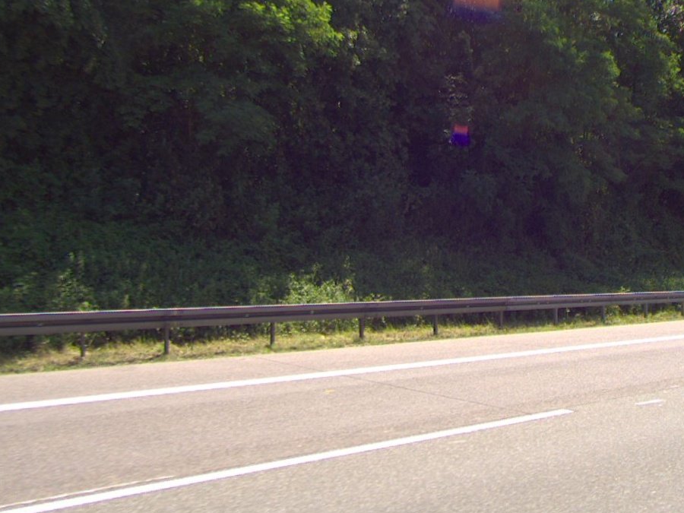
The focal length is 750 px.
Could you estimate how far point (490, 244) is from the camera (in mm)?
23770

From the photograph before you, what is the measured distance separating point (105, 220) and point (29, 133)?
4.89 m

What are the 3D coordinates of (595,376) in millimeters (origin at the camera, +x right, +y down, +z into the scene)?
(3386, 1549, 9725)

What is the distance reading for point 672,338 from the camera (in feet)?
47.7

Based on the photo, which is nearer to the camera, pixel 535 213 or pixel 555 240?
pixel 555 240

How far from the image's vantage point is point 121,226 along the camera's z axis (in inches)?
692

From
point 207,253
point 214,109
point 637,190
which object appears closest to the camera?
point 207,253

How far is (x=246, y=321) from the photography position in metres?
13.7

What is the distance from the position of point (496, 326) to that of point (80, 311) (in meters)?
9.57

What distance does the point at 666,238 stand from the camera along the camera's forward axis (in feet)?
98.1

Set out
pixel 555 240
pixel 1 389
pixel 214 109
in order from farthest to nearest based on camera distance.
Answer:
pixel 555 240 > pixel 214 109 > pixel 1 389

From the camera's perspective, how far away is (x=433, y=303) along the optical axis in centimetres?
1605

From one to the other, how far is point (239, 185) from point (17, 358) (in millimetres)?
8061

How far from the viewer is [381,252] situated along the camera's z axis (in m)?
21.0

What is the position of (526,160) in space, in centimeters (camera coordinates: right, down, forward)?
(597, -298, 2388)

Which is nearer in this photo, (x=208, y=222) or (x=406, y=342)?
(x=406, y=342)

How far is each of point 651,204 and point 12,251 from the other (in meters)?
25.2

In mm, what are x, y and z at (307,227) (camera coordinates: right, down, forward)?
(-868, -730, 20287)

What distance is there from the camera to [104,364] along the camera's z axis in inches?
471

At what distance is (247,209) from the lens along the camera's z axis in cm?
2022

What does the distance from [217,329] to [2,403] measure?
22.2 feet

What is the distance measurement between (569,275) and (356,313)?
11.4 meters

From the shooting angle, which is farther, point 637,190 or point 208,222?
point 637,190
